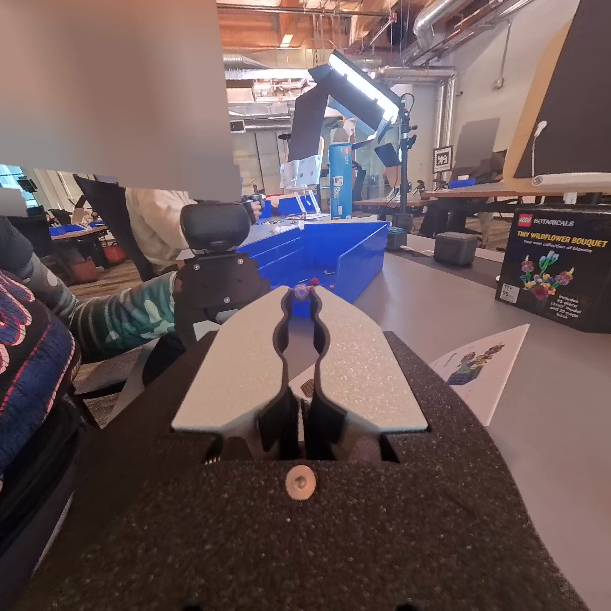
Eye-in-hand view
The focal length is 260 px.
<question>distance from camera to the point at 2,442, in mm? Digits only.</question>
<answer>182</answer>
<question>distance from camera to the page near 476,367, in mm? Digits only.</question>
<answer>185</answer>
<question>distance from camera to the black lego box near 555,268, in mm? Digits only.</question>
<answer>313</answer>
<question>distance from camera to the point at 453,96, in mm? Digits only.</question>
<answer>4780</answer>
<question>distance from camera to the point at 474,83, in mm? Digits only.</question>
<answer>4454</answer>
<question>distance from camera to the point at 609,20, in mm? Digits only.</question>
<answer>329</answer>
